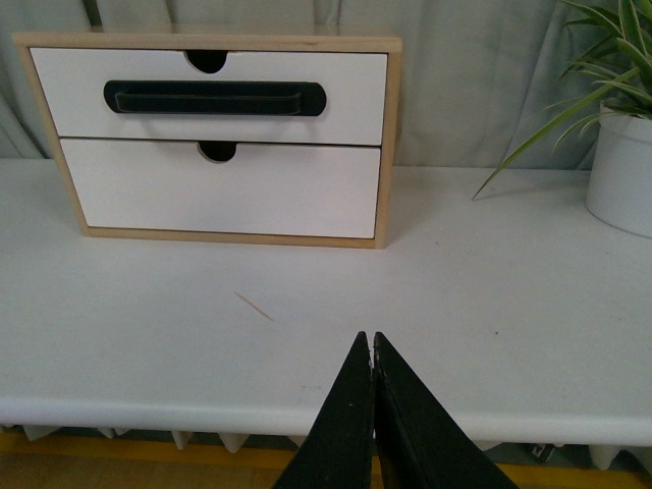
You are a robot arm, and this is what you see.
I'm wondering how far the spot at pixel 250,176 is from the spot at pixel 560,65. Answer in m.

Close to 0.469 m.

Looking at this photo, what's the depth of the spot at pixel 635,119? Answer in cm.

I'd say 43.0 cm.

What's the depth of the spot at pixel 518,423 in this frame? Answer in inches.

Depth: 10.6 in.

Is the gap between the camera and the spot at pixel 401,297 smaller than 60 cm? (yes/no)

yes

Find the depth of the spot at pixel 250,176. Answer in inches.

16.2 in from the camera.

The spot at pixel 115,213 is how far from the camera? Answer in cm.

About 44.9 cm from the camera.

